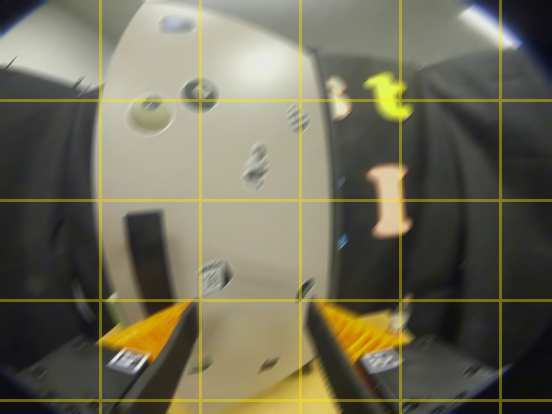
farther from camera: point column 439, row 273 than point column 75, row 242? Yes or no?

yes

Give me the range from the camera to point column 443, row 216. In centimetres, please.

approximately 81.4 centimeters

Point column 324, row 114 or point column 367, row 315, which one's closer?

point column 324, row 114

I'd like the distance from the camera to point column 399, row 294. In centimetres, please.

approximately 83.9 centimeters

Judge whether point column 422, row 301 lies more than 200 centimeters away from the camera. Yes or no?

no

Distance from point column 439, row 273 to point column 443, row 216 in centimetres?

approximately 30.0 centimeters

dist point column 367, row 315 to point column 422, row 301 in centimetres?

approximately 28.8 centimeters

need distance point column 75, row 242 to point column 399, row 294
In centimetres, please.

approximately 140.2 centimeters

